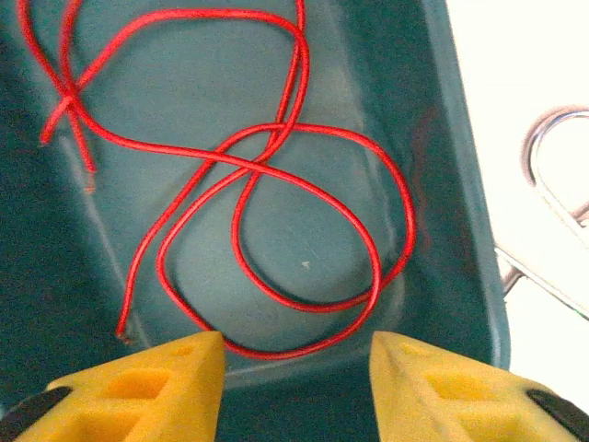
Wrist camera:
Operator: which is nearer, point <172, 169> or point <413, 52>
Robot: point <413, 52>
Operator: Which is nearer to the camera, would you say: point <248, 189> or point <439, 154>?
Robot: point <439, 154>
Operator: What's the camera's distance to point <247, 120>? Measure in millimetres.
Robot: 155 millimetres
